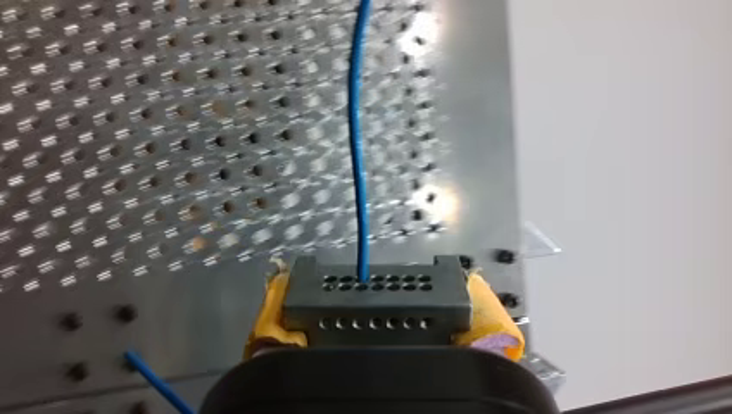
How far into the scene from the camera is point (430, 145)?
33.8 centimetres

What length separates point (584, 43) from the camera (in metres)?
0.356

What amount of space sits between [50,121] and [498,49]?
0.275 meters

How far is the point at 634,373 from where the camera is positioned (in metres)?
0.415

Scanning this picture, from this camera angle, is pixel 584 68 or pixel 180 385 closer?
pixel 180 385

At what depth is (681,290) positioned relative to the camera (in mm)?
405

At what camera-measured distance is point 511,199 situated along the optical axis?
35.0 centimetres

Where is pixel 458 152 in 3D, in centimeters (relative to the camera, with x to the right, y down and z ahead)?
(5.9, -4.5, 34.1)

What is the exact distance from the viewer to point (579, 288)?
0.391 metres

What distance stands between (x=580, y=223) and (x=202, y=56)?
0.279 m

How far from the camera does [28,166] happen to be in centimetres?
29.7

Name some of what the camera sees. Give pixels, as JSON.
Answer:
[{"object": "grey perforated connector block", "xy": [378, 288]}]

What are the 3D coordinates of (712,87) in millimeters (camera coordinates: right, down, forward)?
(250, -98, 379)

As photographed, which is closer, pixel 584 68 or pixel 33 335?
pixel 33 335

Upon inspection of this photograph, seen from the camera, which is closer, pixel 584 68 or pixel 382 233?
pixel 382 233

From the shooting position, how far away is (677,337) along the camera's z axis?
41.5 cm

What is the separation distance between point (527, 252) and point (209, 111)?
9.46 inches

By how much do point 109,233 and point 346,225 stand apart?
0.140 meters
